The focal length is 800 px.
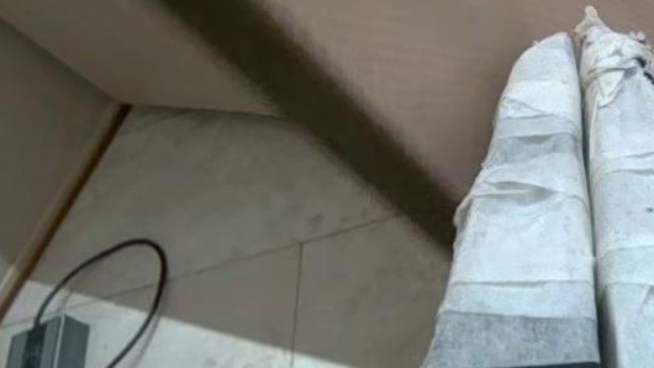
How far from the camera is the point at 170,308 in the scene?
1.316 metres

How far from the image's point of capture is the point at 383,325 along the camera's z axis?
42.32 inches

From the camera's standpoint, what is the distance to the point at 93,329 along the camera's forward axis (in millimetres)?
1392

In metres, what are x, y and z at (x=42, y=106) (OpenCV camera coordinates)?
(-0.484, -0.142, 1.536)

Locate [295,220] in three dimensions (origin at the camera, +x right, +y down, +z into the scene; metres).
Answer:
(-0.040, 0.053, 1.257)

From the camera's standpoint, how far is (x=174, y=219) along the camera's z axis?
4.645 ft

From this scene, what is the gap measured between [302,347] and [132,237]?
0.448 m

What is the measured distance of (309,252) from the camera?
1.209 m

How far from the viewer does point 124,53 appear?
1.330 meters

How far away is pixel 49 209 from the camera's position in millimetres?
1577

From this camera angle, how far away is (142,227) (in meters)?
1.450

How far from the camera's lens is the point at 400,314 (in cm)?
106.7

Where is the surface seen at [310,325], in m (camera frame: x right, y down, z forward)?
(-0.015, 0.190, 1.144)
